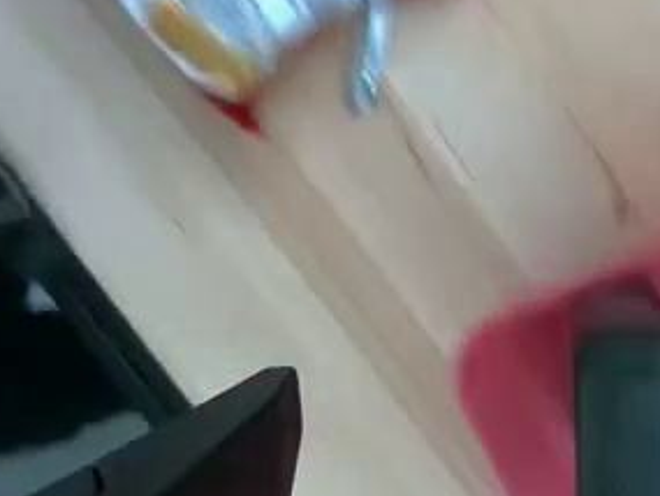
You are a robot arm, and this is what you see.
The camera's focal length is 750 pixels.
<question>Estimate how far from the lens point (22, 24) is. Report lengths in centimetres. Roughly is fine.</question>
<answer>32 centimetres</answer>
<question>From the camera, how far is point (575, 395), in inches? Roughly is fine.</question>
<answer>8 inches</answer>
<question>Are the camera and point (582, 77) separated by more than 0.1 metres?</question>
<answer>yes</answer>
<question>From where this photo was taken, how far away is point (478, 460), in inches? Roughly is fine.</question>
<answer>11 inches</answer>
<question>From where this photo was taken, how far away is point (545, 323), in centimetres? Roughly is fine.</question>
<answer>27 centimetres</answer>
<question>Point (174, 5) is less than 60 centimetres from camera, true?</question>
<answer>yes</answer>
